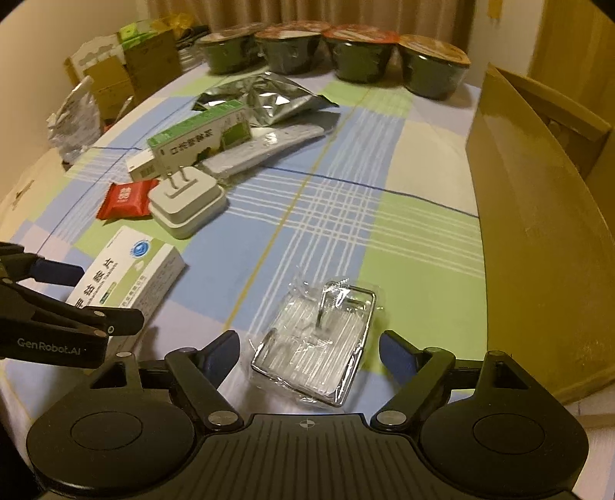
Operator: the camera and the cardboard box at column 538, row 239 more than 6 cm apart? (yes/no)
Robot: yes
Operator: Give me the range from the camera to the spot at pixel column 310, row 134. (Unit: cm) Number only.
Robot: 31.1
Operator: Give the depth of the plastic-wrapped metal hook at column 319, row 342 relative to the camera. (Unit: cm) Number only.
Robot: 14.6
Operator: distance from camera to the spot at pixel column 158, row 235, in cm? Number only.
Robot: 24.5
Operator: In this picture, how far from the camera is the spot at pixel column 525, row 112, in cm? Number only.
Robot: 13.8
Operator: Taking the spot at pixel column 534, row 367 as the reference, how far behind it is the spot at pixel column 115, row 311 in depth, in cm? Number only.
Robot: 4.2
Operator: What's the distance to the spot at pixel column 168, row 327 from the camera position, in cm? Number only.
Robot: 19.4
